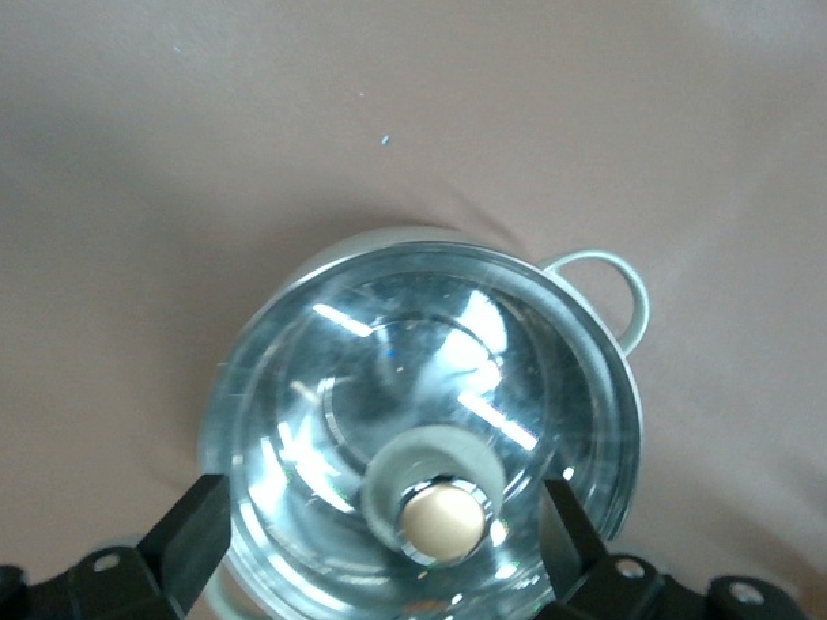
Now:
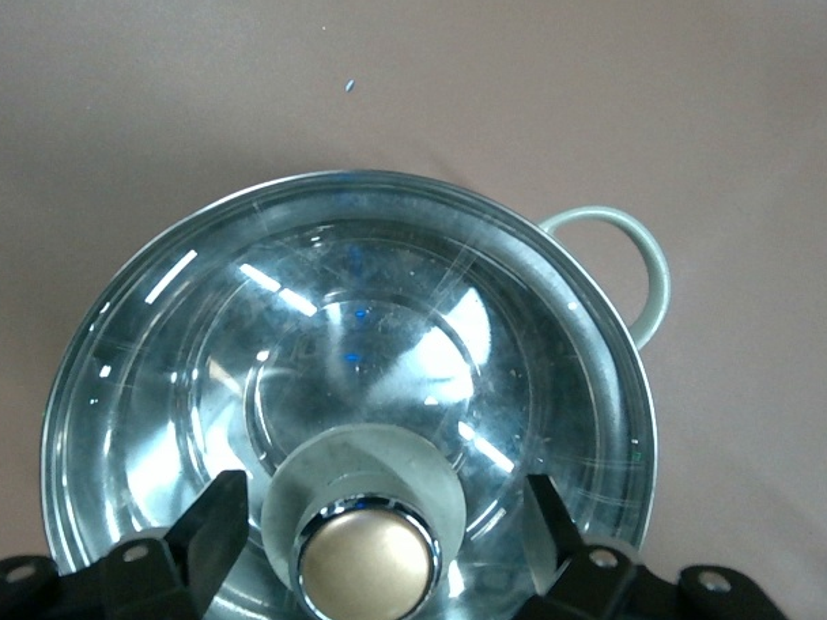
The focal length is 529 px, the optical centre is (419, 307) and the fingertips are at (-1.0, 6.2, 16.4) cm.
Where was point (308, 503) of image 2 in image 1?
[397, 483]
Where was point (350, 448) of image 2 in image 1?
[422, 442]
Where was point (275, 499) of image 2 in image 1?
[371, 482]
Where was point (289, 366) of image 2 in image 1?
[351, 376]
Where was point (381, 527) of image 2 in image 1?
[450, 496]
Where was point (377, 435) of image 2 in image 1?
[440, 432]
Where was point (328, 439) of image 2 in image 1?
[406, 439]
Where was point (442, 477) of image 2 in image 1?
[487, 459]
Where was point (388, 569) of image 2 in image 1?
[457, 523]
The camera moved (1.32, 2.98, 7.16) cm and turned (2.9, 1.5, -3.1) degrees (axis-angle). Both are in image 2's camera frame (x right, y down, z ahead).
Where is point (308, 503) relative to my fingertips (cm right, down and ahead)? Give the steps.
Same point in image 1: (397, 483)
Lens distortion: small
Without the rotation = (397, 483) rotated by (-2.9, -1.5, 3.1) degrees = (372, 512)
Shift in x = 372 - 308 = 64 px
Pixels from centre = 372 - 419 = -47 px
Depth = (focal length * move right - pixels from centre * move ahead) / shift = (529 * 1.32 - (-47) * 7.16) / 64 = (698.28 - (-336.52)) / 64 = 1034.8 / 64 = 16.2 cm
Right of the camera = (x - centre x) * depth / focal length = (308 - 419) * 16.2 / 529 = -3.4 cm
Down from the camera = (y - centre y) * depth / focal length = (503 - 307) * 16.2 / 529 = 6.0 cm
Offset = (right, down, depth) - fingertips = (-3.4, 6.0, 16.2) - (-1.0, 6.2, 16.4) = (-2.4, -0.2, -0.2) cm
Between the fingers? maybe
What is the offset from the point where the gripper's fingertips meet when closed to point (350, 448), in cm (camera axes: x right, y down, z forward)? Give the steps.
Same point in image 1: (422, 442)
Lens distortion: small
Without the rotation = (422, 442) rotated by (-2.9, -1.5, 3.1) degrees = (400, 471)
Shift in x = 400 - 350 = 50 px
Pixels from centre = 400 - 419 = -19 px
Depth = (focal length * move right - pixels from centre * move ahead) / shift = (529 * 1.32 - (-19) * 7.16) / 50 = (698.28 - (-136.04)) / 50 = 834.32 / 50 = 16.7 cm
Right of the camera = (x - centre x) * depth / focal length = (350 - 419) * 16.7 / 529 = -2.2 cm
Down from the camera = (y - centre y) * depth / focal length = (448 - 307) * 16.7 / 529 = 4.5 cm
Offset = (right, down, depth) - fingertips = (-2.2, 4.5, 16.7) - (-1.0, 6.2, 16.4) = (-1.2, -1.7, 0.3) cm
Between the fingers? maybe
